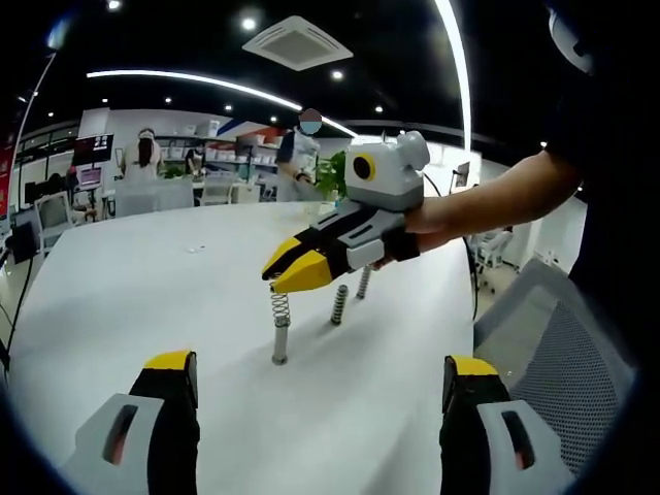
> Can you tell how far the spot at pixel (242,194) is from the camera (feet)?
9.8
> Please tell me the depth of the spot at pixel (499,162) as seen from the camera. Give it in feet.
12.0
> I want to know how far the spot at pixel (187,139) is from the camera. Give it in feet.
12.3
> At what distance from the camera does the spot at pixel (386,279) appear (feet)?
1.5
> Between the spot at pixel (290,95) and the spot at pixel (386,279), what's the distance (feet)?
16.8
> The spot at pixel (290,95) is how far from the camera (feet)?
12.8
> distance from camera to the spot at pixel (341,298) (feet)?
0.9
